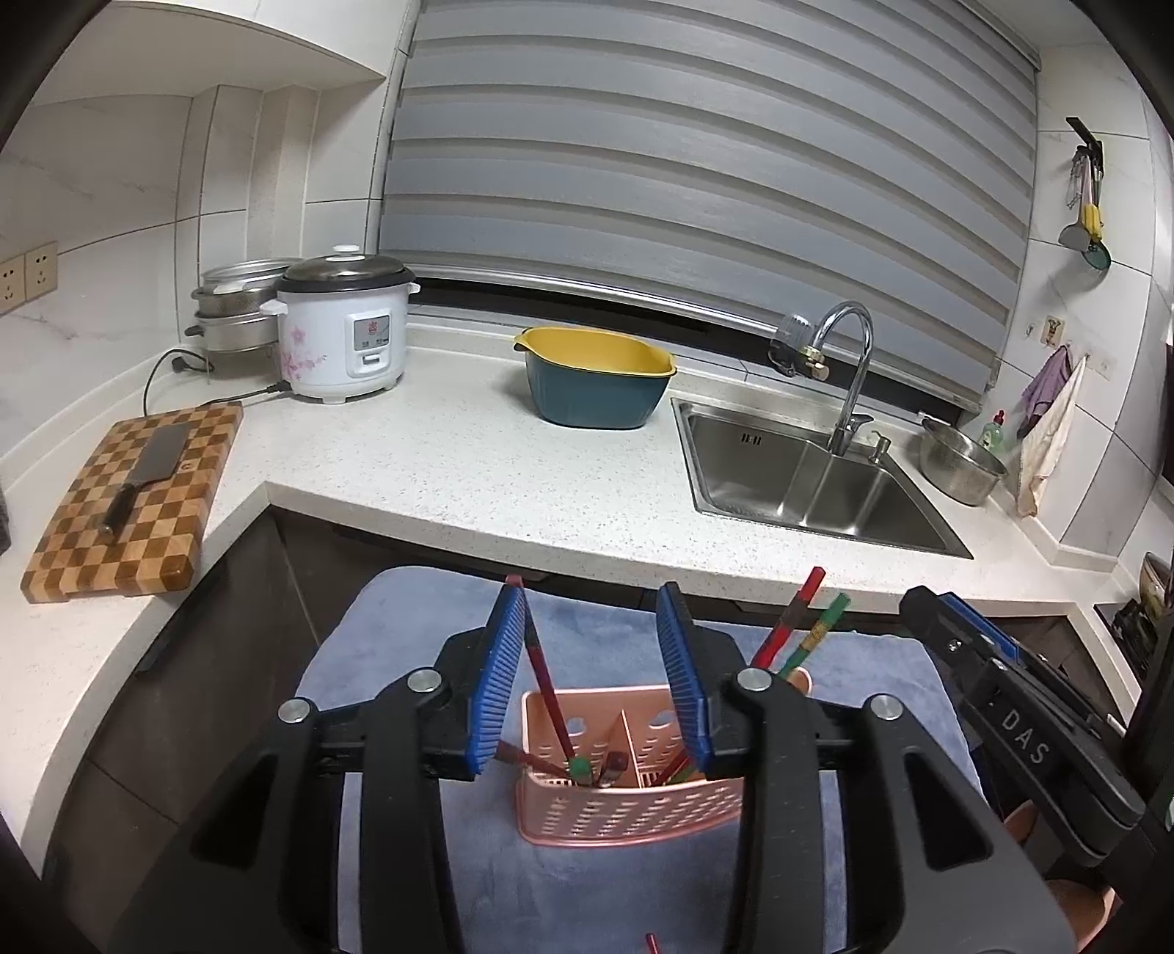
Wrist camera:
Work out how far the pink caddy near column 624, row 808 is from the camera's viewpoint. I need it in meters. 0.207 meters.
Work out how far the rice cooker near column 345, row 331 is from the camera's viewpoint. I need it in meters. 0.607 meters.
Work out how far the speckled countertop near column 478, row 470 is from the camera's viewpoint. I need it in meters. 0.585 meters.
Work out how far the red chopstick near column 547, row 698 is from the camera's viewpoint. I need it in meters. 0.226 meters.
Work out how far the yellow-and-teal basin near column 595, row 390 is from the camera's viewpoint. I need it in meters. 0.692 meters.
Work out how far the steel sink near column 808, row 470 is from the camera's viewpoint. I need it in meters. 0.950 meters.
